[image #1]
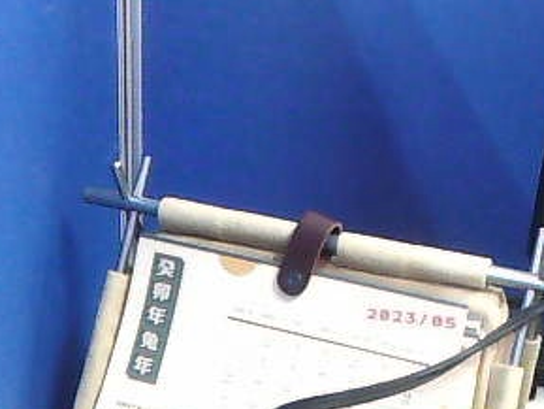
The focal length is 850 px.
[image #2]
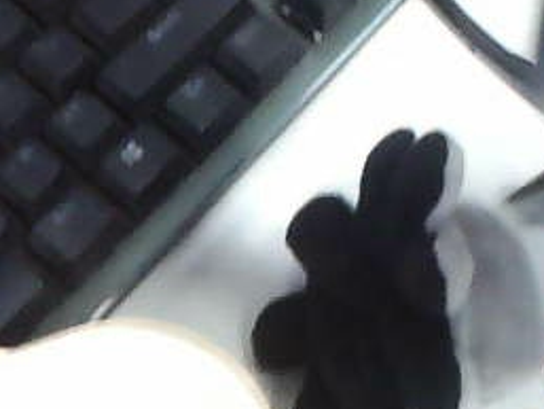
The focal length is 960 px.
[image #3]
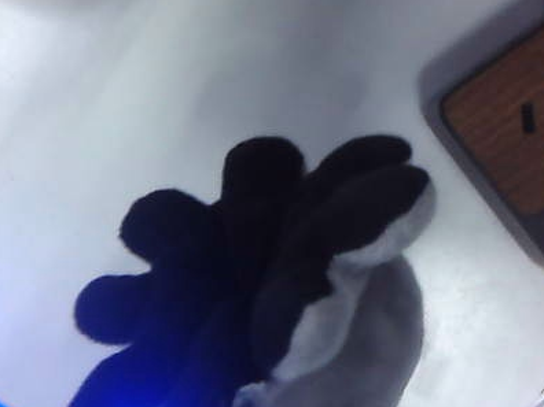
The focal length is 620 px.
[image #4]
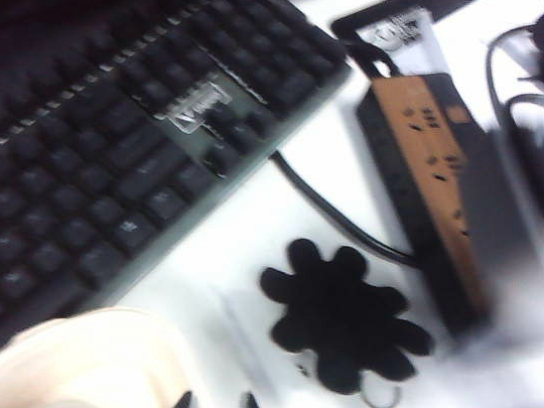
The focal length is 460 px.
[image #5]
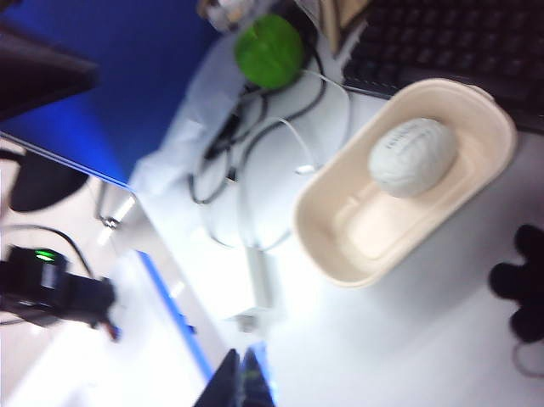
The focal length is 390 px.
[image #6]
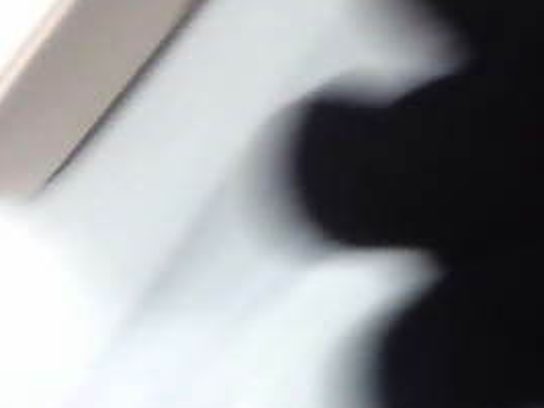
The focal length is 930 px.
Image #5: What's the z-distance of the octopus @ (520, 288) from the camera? about 229mm
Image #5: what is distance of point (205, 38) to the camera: about 565mm
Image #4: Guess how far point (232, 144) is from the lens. about 293mm
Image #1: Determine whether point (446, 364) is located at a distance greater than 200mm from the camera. yes
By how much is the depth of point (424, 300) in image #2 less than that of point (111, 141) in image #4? 49mm
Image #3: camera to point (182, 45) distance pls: about 233mm
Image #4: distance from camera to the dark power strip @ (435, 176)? about 310mm
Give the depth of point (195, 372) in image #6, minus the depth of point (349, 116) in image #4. -177mm
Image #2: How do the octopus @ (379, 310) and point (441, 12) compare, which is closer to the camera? the octopus @ (379, 310)
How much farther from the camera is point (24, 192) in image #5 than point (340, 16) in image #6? 1327mm
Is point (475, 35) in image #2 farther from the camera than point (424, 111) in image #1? no
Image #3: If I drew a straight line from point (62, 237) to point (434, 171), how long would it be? about 145mm
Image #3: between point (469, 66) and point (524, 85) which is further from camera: point (469, 66)
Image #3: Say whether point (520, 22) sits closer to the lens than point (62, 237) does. yes
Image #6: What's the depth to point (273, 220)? about 183mm
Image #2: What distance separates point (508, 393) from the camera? about 239mm
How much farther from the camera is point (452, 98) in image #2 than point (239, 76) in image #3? 81mm
